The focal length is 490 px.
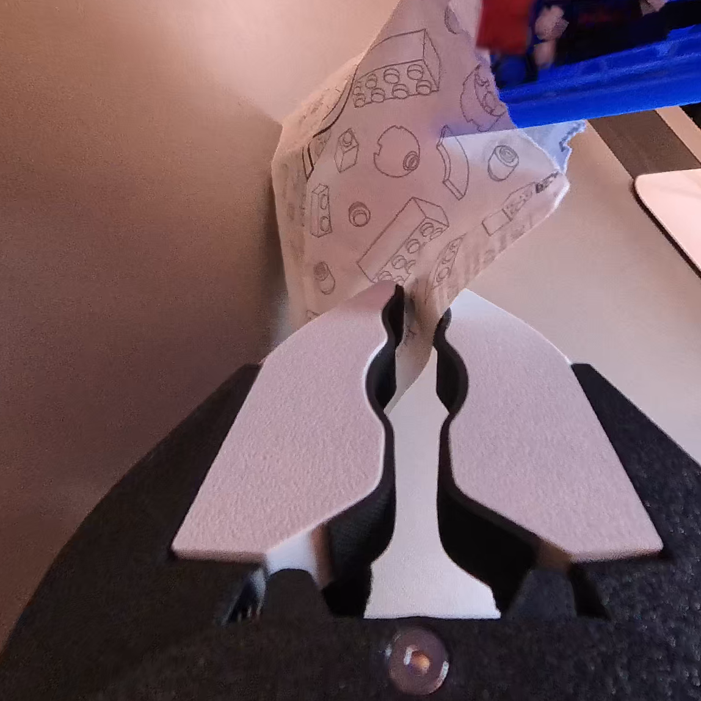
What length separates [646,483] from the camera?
6.8 cm

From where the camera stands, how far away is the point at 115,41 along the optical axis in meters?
0.257

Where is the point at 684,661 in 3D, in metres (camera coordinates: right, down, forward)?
(0.034, 0.031, 0.048)

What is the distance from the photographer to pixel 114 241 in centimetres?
20.2

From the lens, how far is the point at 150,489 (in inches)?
3.08

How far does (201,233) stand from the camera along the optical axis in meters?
0.216

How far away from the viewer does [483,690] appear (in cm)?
4.9

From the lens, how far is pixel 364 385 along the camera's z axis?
92 mm

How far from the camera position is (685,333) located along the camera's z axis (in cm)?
28.6

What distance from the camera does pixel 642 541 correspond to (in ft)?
0.202

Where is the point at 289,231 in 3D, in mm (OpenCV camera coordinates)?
(-21, -46, 187)
